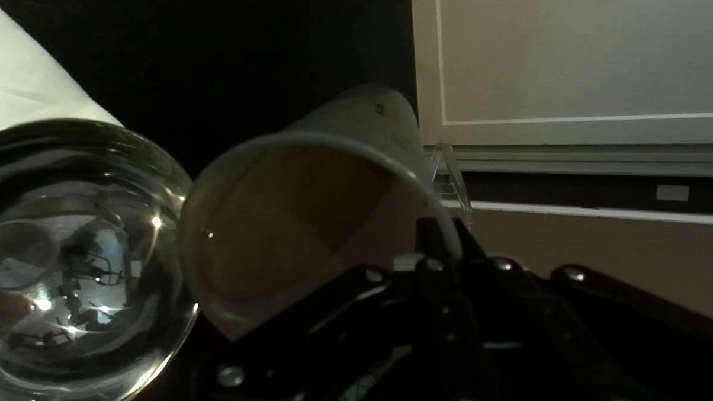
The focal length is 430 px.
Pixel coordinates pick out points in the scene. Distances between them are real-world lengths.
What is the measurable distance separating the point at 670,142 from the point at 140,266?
6.210 feet

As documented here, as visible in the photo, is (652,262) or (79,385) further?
(652,262)

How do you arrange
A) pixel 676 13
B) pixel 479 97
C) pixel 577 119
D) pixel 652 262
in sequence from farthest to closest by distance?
pixel 479 97
pixel 577 119
pixel 676 13
pixel 652 262

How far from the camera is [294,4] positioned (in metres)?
0.355

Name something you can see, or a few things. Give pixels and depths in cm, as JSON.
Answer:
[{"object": "shiny metal bowl", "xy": [67, 365], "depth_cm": 18.1}]

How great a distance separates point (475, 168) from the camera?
6.733 feet

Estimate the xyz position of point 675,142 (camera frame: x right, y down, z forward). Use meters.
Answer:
(1.170, -0.213, 1.587)

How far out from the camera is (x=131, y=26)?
238 mm

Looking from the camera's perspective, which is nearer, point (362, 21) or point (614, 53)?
point (362, 21)

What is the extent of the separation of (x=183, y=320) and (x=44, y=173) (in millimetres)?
86

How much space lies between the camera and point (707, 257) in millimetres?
877

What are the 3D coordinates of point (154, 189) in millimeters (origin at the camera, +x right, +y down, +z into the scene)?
(-91, -5, 197)

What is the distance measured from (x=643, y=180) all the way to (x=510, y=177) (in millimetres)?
512

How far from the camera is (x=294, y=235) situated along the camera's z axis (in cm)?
22.4

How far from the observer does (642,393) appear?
0.071 meters

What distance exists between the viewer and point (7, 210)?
16.7 centimetres

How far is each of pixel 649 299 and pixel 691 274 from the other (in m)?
0.971

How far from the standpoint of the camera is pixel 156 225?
202mm
